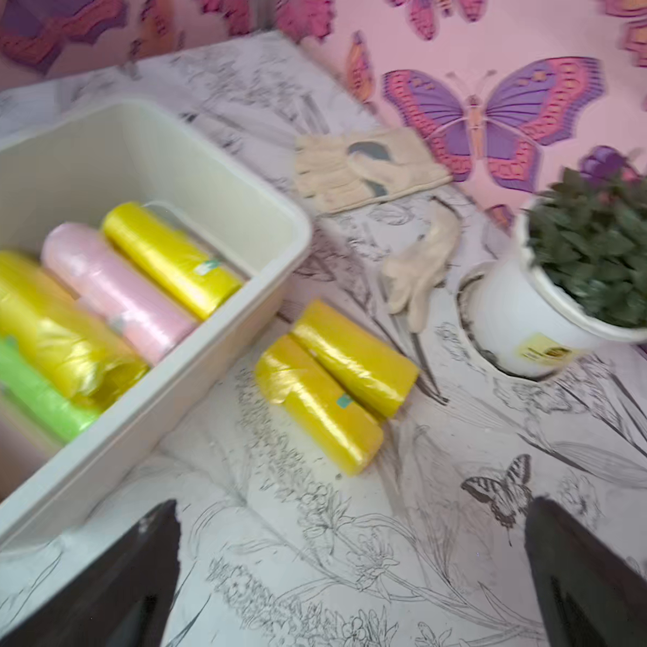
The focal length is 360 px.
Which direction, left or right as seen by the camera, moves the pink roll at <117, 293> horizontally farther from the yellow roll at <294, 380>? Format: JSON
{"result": "left"}

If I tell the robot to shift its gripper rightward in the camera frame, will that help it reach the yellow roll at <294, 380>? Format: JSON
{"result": "no"}

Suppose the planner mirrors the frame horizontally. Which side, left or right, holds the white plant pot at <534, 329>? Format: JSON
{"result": "left"}

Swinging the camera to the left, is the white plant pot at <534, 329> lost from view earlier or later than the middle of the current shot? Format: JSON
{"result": "earlier"}

